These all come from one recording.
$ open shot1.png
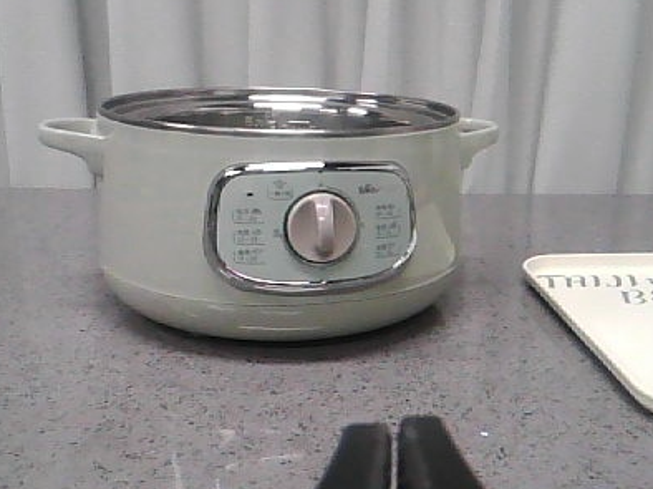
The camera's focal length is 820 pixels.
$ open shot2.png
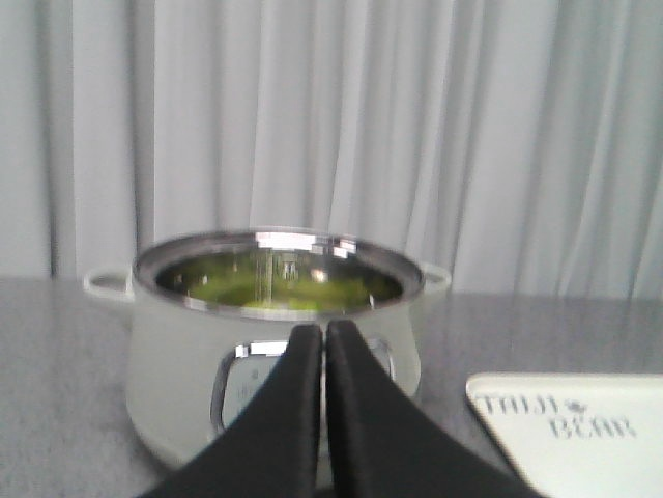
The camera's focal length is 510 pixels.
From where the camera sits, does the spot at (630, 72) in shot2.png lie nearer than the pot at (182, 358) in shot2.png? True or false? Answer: false
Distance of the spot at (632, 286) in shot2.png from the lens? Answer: About 85.2 cm.
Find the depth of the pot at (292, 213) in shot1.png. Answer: 44.3 cm.
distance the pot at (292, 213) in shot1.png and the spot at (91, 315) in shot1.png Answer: Around 18.3 cm, point to point.
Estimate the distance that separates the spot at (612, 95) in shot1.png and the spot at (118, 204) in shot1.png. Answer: That's roughly 62.0 cm.
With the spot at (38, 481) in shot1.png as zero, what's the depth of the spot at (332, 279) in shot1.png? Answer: Something like 9.3 cm.
